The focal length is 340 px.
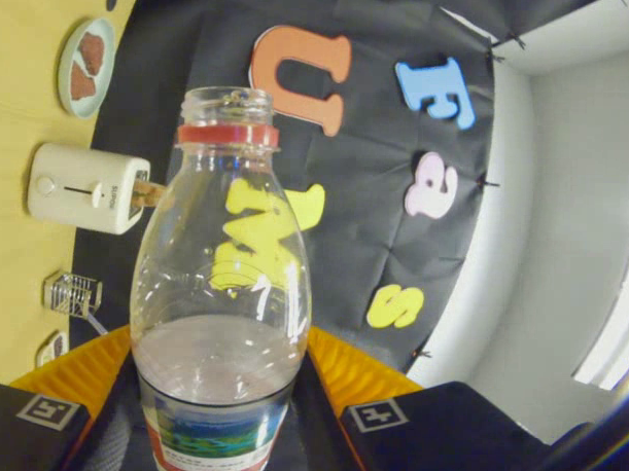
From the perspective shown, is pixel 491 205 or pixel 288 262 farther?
pixel 491 205

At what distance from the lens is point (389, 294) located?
118.4 cm

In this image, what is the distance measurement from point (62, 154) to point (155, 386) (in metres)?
0.466

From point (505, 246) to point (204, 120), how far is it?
5.865ft

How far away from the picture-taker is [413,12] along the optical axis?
87.6 cm

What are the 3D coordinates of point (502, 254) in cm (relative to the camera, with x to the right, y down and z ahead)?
(98.8, 14.1, 154.6)

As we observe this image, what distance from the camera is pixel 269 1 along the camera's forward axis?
0.710 meters

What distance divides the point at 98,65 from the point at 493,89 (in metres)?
1.444

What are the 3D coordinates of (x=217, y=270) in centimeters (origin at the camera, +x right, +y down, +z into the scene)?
(-2.7, 1.2, 9.2)

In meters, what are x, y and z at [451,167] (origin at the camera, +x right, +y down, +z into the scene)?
(0.516, -0.261, 1.150)

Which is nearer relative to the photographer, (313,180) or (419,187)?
(313,180)

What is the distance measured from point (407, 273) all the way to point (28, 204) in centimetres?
113.6

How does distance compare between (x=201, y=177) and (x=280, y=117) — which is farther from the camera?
(x=280, y=117)

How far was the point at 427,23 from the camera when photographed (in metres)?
0.916

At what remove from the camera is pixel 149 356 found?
0.094 metres

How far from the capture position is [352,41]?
0.860 metres

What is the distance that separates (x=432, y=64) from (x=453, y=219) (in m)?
0.643

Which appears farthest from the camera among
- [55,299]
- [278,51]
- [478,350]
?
[478,350]

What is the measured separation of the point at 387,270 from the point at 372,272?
0.219 ft

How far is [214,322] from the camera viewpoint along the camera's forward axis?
93 mm

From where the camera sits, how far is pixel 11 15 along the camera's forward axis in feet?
0.624

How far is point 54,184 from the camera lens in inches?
14.88

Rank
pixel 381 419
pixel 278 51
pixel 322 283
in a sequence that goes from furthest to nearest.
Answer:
1. pixel 322 283
2. pixel 278 51
3. pixel 381 419
